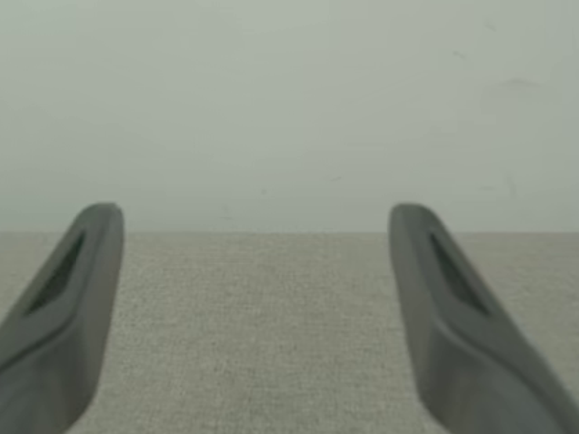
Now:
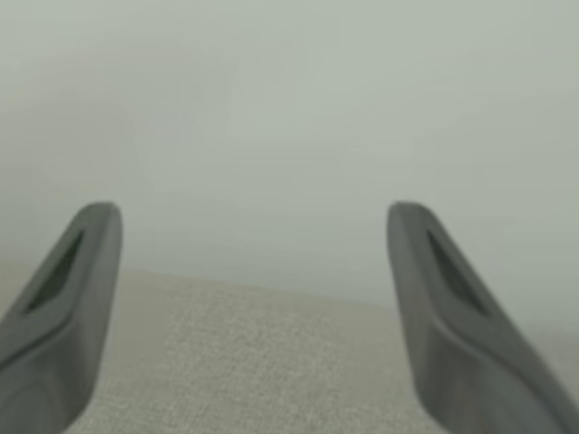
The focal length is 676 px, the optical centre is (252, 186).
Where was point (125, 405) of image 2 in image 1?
out of view
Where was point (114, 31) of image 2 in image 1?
out of view
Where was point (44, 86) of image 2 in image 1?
out of view
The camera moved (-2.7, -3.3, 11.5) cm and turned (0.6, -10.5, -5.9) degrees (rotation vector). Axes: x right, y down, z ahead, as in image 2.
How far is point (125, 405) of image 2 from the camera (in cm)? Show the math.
Match in image 1: out of view, so can't triangulate
Depth by eye ≈ 31.3 cm
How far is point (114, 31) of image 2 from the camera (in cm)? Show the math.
Match in image 1: out of view, so can't triangulate
Depth by eye ≈ 56.6 cm
